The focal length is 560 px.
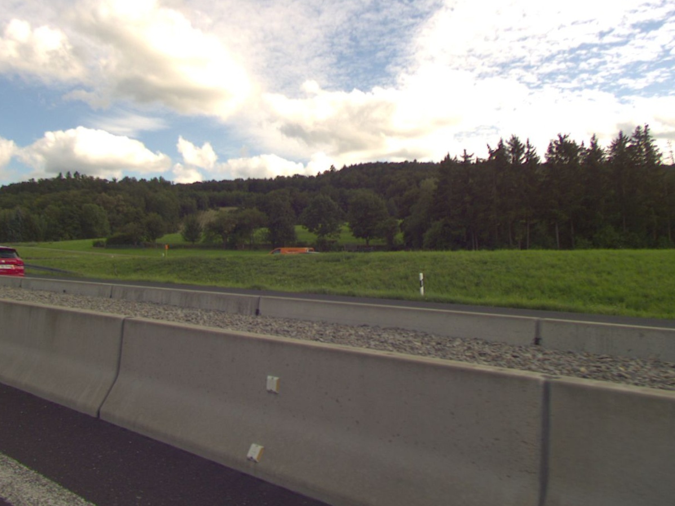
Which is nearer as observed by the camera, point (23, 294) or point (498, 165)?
point (23, 294)

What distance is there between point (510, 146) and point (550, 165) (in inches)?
225

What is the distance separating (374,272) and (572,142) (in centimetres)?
6004

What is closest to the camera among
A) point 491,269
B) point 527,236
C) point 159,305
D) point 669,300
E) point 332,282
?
point 159,305

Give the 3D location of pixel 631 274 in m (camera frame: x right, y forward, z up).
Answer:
(10.89, 21.97, -0.76)

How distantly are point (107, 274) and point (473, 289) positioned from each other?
86.0 ft

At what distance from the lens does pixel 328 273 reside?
29208 millimetres

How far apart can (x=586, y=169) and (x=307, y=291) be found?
6626 centimetres

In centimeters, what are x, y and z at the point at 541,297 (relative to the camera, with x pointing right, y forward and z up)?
(729, 2096, -153)

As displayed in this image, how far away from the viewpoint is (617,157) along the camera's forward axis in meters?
76.5

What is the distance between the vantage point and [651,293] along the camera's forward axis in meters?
19.6

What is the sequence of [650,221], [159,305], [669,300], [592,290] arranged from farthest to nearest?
[650,221] → [592,290] → [669,300] → [159,305]

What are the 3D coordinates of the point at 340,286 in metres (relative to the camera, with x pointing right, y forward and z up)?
(0.11, 27.01, -1.55)

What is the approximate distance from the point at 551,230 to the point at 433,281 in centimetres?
5851

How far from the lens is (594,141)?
77.1 metres

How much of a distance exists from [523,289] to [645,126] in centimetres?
6664

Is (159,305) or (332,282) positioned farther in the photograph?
(332,282)

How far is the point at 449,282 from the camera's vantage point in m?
24.4

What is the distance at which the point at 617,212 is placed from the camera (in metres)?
76.0

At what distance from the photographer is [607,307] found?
1703 centimetres

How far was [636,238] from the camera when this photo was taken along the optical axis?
74550 millimetres

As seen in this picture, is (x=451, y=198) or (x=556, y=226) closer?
(x=451, y=198)

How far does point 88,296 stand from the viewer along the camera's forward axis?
9.66m
